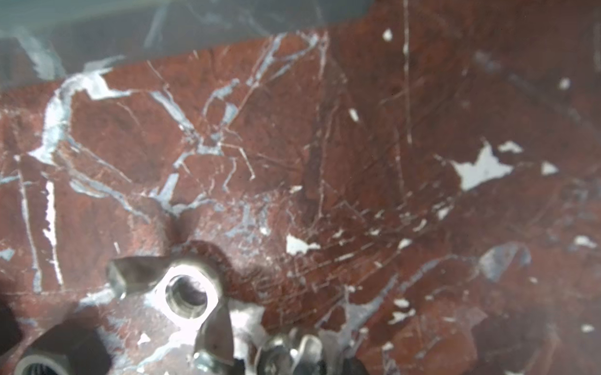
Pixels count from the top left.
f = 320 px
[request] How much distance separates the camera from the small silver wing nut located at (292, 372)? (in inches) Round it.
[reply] Roughly 4 inches from the viewpoint.
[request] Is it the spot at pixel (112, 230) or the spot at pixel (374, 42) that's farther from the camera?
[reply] The farther one is the spot at pixel (112, 230).
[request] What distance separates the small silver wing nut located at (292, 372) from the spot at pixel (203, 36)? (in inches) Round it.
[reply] I'd say 4 inches.
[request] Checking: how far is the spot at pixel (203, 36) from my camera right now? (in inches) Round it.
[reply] Close to 3 inches.
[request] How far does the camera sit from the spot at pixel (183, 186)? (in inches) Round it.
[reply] 4 inches from the camera.
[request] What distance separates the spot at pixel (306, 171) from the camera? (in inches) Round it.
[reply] Roughly 3 inches.
